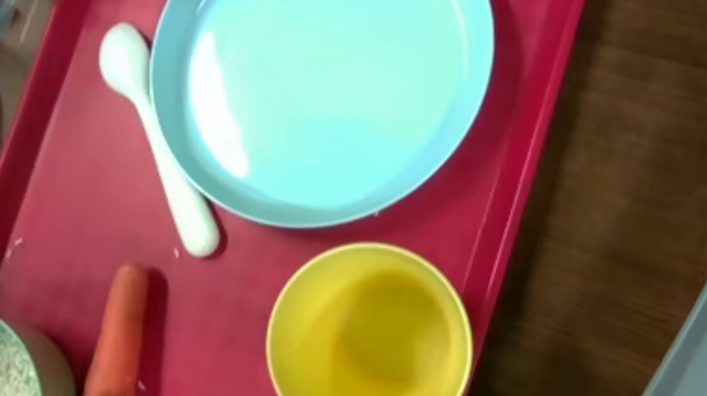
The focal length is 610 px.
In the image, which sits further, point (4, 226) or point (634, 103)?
point (4, 226)

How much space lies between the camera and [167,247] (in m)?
0.336

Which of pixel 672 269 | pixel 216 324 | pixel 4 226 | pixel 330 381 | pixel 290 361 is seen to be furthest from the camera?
pixel 4 226

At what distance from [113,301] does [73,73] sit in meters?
0.151

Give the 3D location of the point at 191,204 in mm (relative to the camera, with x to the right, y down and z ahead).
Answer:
(-89, 4, 327)

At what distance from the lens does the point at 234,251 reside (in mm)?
327

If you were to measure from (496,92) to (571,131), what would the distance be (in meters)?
0.041

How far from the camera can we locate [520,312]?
298 millimetres

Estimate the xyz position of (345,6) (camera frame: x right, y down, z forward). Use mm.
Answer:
(-5, -104, 333)

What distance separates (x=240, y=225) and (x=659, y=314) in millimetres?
208

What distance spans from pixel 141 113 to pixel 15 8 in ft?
0.434

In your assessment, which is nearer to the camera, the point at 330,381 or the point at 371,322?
the point at 330,381

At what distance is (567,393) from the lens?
0.289 meters

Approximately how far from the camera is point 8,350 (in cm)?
32.4

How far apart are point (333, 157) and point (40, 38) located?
0.204 meters

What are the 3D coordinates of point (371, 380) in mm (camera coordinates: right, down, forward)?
(8, 85, 285)

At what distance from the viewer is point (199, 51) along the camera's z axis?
34.6 cm

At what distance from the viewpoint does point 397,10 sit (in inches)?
12.83

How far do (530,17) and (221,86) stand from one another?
168 mm

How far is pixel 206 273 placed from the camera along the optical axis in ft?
1.078

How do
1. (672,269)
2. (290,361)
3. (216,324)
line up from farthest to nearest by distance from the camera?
(216,324) > (672,269) > (290,361)

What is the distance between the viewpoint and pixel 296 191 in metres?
0.322

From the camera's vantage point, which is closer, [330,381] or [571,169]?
[330,381]
